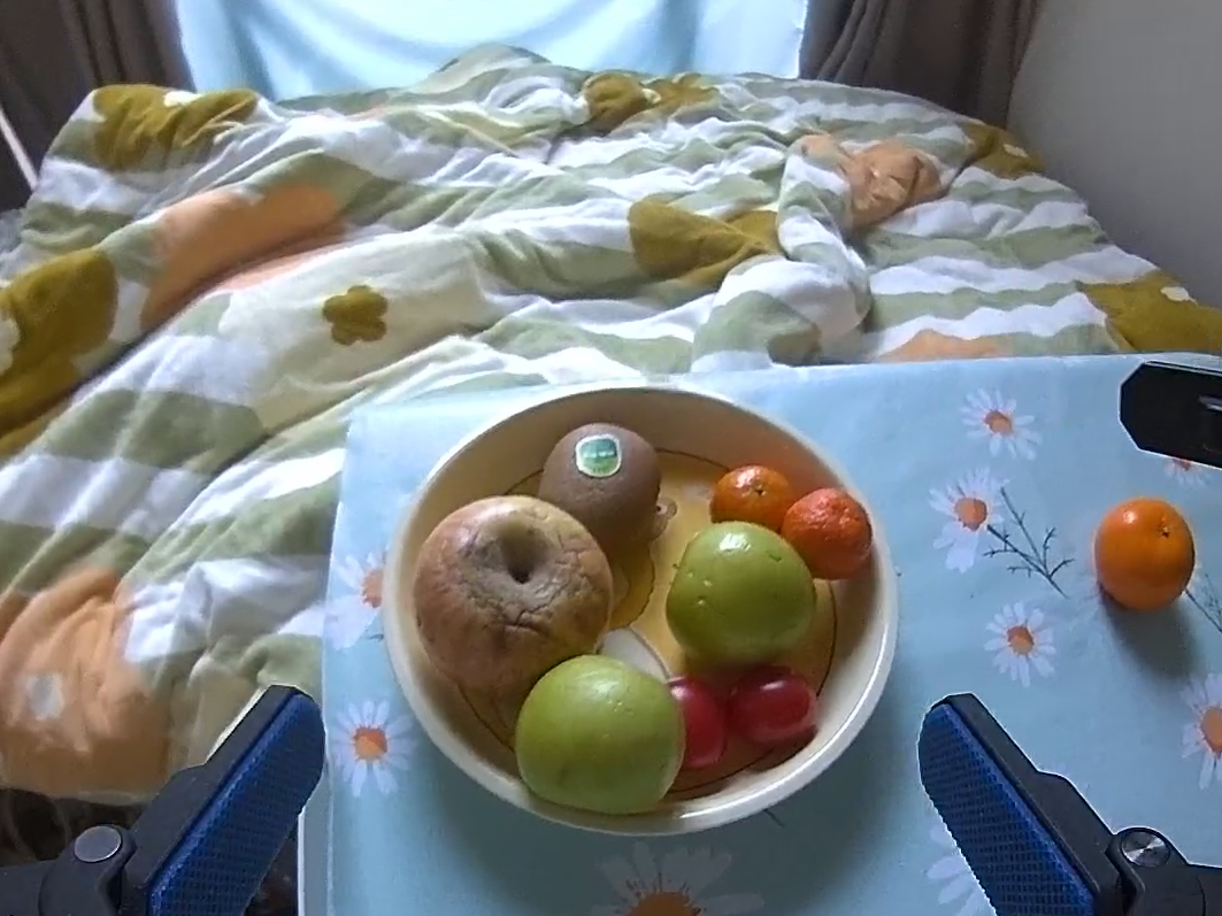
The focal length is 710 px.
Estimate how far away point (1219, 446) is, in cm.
10.0
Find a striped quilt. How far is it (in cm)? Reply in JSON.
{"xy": [45, 553], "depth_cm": 48.3}
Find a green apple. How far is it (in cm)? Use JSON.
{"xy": [601, 740], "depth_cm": 19.5}
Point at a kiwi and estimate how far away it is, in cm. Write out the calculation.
Pixel: (601, 476)
Edge pixels: (560, 441), (654, 520)
Apparent size = √((654 - 560)² + (520 - 441)²) = 123 px
Physical size ≈ 5.1 cm
Depth = focal length × physical size / apparent size = 710 × 5.1 / 123 = 29.4 cm
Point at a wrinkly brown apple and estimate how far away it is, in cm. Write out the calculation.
Pixel: (512, 584)
Edge pixels: (420, 638), (595, 540)
Apparent size = √((595 - 420)² + (638 - 540)²) = 201 px
Physical size ≈ 6.8 cm
Depth = focal length × physical size / apparent size = 710 × 6.8 / 201 = 24.0 cm
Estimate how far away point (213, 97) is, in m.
0.728
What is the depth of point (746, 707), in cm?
23.8
